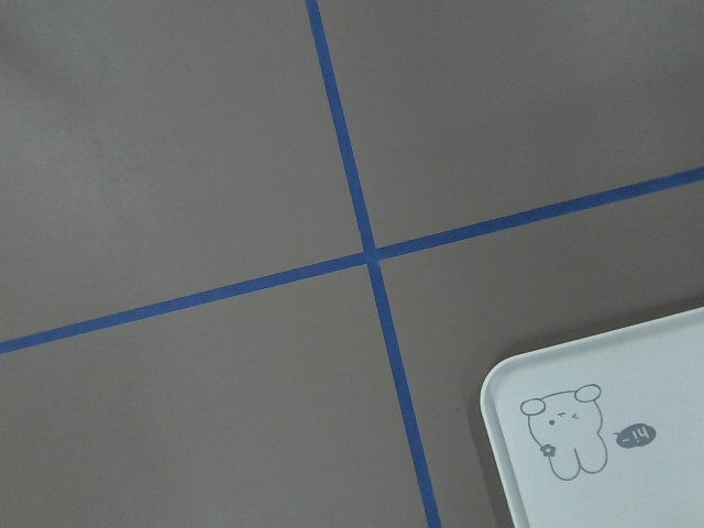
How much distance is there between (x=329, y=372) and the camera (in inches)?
16.11

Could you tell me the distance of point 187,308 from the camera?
0.429 meters

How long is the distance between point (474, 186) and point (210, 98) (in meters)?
0.237

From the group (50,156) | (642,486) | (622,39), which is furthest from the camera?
(50,156)

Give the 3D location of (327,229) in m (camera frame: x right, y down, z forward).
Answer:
(-0.021, -0.031, 0.420)

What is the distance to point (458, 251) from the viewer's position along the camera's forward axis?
0.405 m

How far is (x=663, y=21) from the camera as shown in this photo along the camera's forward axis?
0.401 meters

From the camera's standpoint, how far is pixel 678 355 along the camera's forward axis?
37.6 centimetres

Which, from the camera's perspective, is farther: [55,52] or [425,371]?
[55,52]

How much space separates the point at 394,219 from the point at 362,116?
91mm

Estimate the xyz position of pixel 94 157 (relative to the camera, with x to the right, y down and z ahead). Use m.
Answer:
(-0.228, -0.096, 0.452)

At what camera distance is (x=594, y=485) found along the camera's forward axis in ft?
1.231

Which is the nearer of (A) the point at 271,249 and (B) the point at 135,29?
(A) the point at 271,249

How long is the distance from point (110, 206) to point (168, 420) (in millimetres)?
191

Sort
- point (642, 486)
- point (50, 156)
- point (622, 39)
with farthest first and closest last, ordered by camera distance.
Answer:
point (50, 156)
point (622, 39)
point (642, 486)

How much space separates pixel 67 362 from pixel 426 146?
0.354m

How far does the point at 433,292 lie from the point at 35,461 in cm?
36.6

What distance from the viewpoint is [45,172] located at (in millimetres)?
456

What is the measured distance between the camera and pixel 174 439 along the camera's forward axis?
1.378 ft

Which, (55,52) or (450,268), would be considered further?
(55,52)

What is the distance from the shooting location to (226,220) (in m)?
0.431

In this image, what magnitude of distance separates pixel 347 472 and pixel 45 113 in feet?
1.346

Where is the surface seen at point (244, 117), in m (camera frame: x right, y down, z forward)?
(-0.092, -0.128, 0.437)
